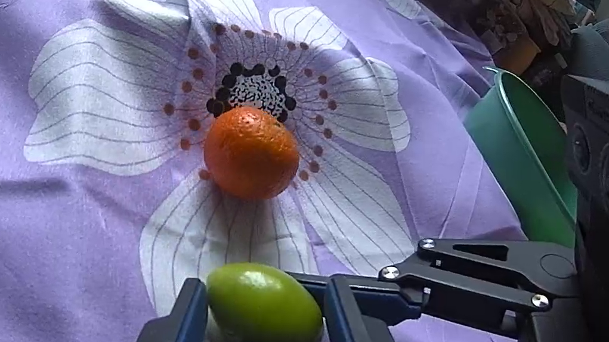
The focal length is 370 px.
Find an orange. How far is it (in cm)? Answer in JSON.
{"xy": [252, 159], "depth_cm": 14.3}
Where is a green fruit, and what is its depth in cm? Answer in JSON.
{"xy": [259, 307], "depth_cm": 11.1}
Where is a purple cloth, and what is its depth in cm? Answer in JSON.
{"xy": [10, 89], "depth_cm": 11.9}
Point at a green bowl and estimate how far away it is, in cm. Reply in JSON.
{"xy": [521, 140], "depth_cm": 22.2}
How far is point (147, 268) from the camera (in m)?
0.117
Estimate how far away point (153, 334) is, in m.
0.086
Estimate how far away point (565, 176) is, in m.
0.328
